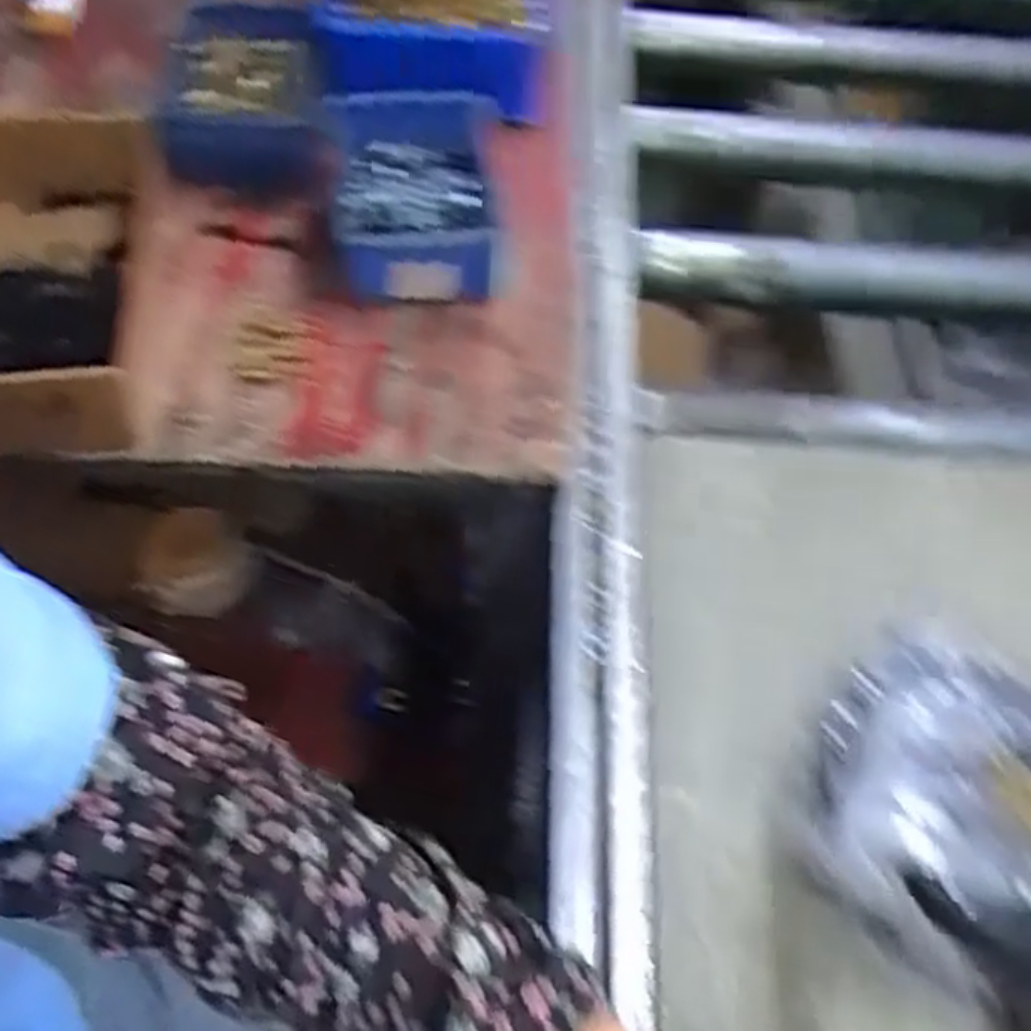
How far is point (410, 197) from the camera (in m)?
0.607
